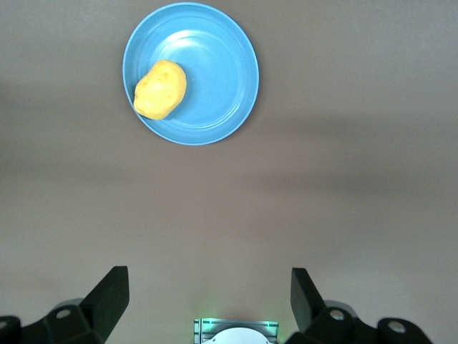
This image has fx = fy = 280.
**Question:** Of two statements, 'the potato seen at (159, 89) is left of the centre' and 'the potato seen at (159, 89) is right of the centre', which is false, the first or the second?
**Answer:** The second.

**Question:** Which vertical rule-of-thirds line is the potato seen at (159, 89) farther from: right or left?
**Answer:** Right.

